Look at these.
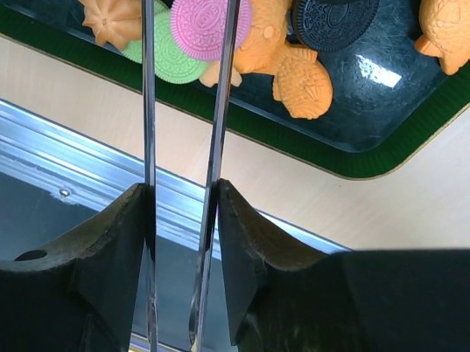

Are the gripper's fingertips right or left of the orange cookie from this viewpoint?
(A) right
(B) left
B
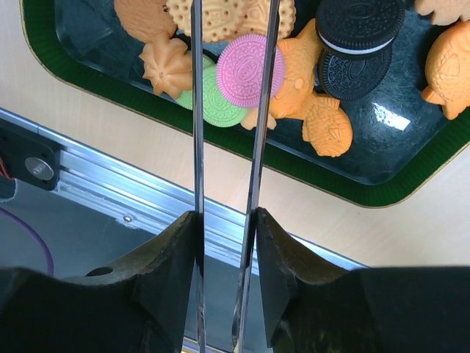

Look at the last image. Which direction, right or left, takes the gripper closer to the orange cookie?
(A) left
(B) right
B
